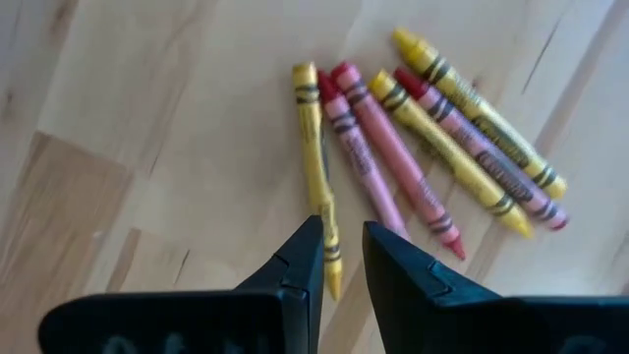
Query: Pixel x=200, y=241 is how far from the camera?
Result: That's 0.127 m.
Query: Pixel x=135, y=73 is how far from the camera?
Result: That's 0.116 m.
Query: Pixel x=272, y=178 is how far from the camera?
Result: That's 0.125 m.
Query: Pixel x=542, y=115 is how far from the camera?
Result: That's 0.127 m.
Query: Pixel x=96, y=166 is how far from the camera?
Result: That's 0.121 m.
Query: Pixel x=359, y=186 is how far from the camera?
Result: That's 0.127 m.
